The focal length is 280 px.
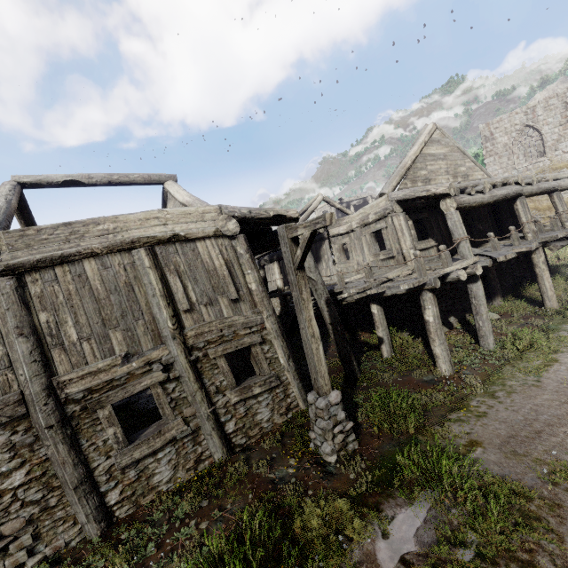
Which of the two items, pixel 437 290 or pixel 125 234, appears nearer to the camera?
pixel 125 234

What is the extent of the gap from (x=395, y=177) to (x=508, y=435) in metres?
9.83

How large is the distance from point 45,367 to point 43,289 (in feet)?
4.81

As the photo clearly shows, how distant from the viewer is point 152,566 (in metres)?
4.37

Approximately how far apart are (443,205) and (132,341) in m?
10.2

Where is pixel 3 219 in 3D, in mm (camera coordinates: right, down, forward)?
(-6301, -1443, 6371)

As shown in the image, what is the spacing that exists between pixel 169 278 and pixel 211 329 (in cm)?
157

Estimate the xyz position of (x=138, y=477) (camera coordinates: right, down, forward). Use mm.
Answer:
(-2914, 3876, 5703)

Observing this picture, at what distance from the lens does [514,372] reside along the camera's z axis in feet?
23.6

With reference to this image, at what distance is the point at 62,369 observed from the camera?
17.6 feet

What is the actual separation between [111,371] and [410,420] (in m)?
6.25

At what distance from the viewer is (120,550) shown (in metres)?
4.78

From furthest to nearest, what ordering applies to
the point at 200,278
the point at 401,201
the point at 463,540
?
the point at 401,201 → the point at 200,278 → the point at 463,540

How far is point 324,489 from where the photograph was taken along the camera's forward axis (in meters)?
5.02

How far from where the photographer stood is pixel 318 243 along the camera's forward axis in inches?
636

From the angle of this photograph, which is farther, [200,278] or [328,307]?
[328,307]

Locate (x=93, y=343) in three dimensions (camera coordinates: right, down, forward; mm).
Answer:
(-3815, 1183, 5691)

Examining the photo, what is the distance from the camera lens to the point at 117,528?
5.19 m

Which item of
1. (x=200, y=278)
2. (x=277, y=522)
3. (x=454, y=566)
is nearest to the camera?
(x=454, y=566)

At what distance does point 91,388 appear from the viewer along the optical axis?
219 inches

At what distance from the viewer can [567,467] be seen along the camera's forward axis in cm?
424

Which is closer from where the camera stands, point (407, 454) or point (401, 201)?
point (407, 454)

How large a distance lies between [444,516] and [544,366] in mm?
5384
